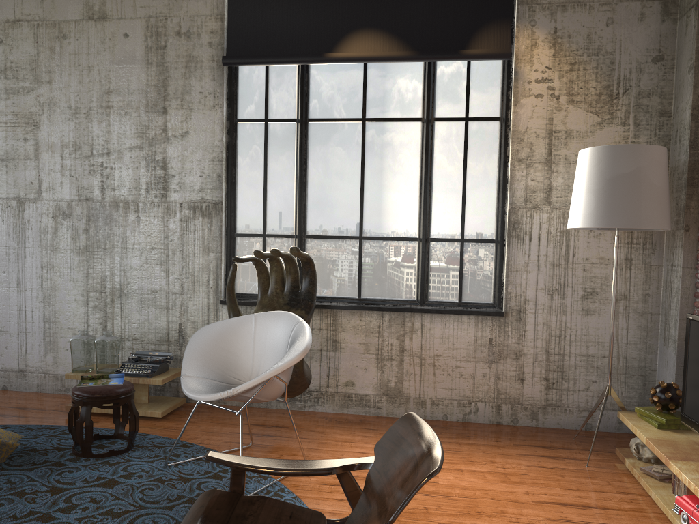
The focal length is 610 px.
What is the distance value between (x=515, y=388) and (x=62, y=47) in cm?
513

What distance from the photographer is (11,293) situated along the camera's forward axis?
230 inches

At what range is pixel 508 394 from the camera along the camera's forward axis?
5173 mm

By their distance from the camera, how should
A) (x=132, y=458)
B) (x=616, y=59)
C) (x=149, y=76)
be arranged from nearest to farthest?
(x=132, y=458), (x=616, y=59), (x=149, y=76)

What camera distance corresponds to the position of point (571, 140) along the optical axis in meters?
4.96

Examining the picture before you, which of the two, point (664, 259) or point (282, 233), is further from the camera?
point (282, 233)

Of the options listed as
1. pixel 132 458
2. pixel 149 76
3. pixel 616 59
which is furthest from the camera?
pixel 149 76

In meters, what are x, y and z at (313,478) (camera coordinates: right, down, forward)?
(-0.23, 1.28, 3.92)

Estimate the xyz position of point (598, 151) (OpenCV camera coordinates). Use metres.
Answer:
(1.73, -0.90, 4.19)

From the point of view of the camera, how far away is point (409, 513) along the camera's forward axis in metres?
3.44

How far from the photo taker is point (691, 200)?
4.50 metres

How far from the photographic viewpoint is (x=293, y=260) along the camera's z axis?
4886mm

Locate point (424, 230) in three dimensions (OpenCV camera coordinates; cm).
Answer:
(65, -44, 527)

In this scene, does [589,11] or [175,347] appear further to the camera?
[175,347]

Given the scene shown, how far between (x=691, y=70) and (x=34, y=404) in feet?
20.0

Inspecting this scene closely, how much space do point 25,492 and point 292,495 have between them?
158 centimetres

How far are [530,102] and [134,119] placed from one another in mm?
3508

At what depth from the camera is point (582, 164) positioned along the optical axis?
4318mm

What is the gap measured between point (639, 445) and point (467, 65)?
10.8 feet

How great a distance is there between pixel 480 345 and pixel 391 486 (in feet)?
9.82

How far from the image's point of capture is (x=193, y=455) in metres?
4.27

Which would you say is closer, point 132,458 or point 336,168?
point 132,458

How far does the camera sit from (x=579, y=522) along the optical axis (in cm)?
339
